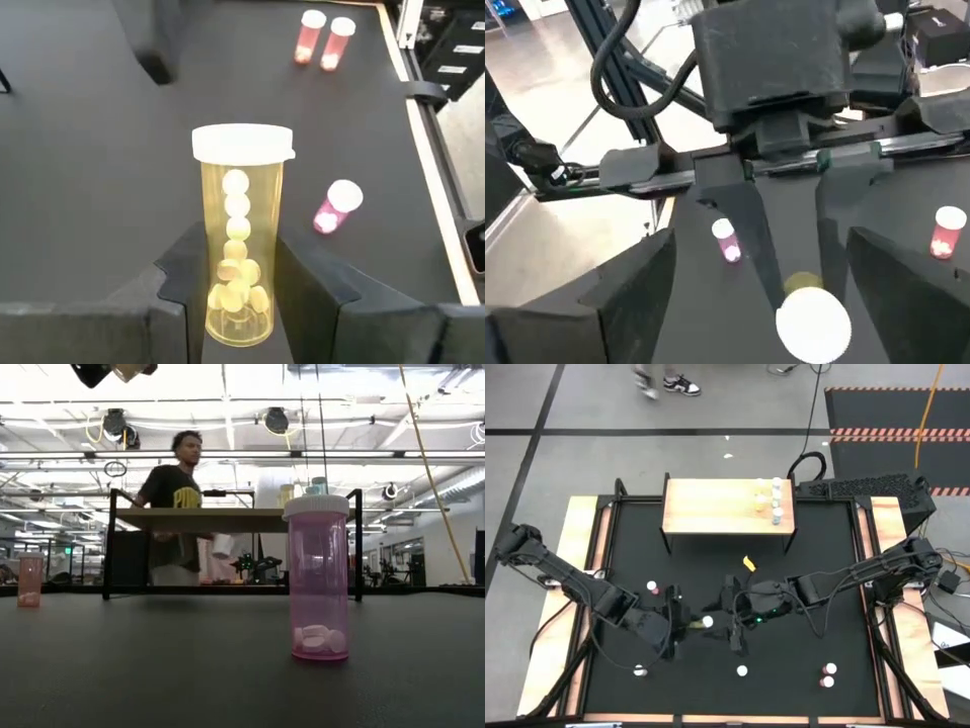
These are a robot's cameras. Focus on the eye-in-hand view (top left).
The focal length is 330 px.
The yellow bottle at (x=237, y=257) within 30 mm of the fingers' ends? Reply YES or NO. YES
